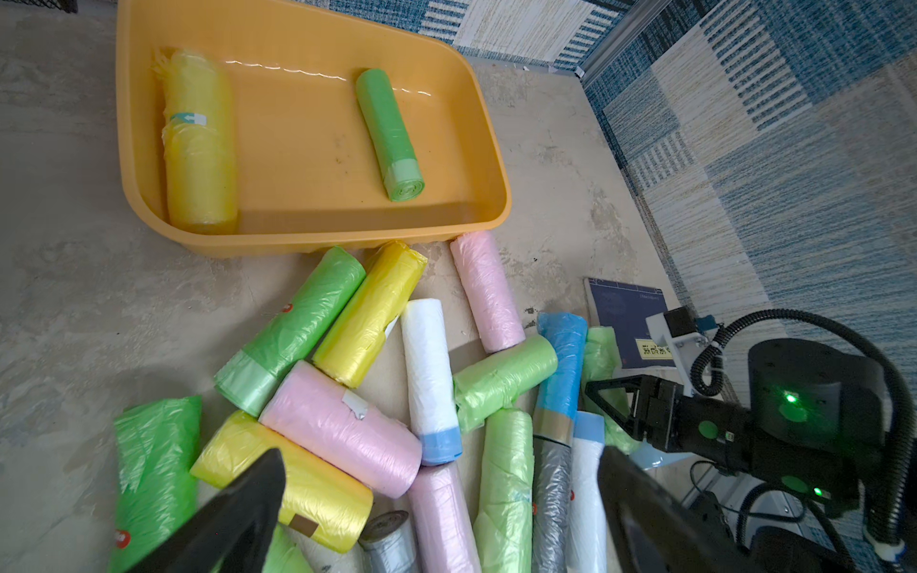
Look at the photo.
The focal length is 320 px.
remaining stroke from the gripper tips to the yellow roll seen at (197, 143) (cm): 22.2
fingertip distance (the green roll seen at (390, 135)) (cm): 33.7
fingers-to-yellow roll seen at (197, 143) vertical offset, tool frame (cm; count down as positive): -6.1
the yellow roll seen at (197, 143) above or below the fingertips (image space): above
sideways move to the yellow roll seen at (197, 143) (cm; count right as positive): -20.3
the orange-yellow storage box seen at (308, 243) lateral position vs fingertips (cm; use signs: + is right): -11.0
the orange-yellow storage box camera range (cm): 26.4
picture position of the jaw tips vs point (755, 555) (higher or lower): higher
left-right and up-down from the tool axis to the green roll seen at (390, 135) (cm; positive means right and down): -5.9, -5.9
